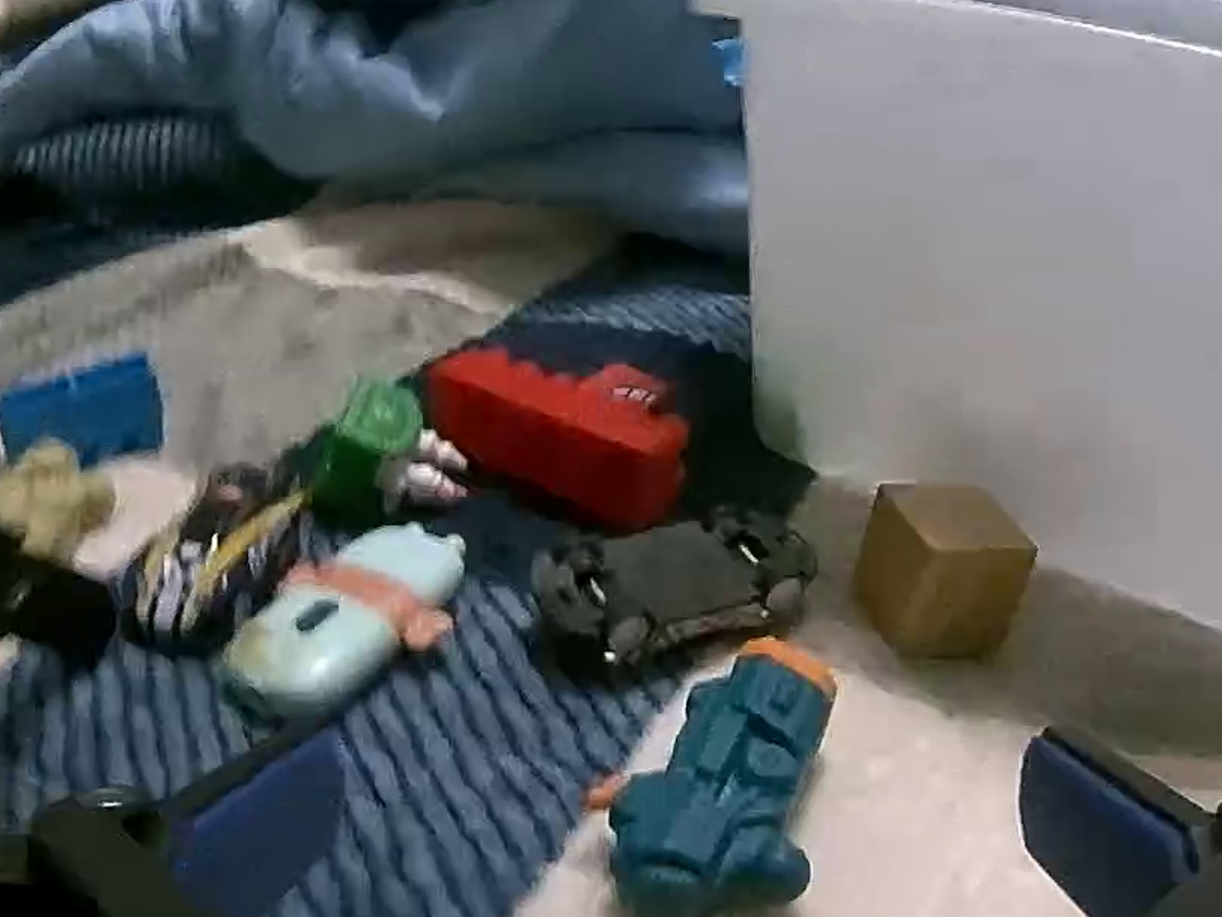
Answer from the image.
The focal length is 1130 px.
Query: I need the width of the tan cube located at column 945, row 565. Reply in plain English.
Result: I'd put it at 0.038 metres.
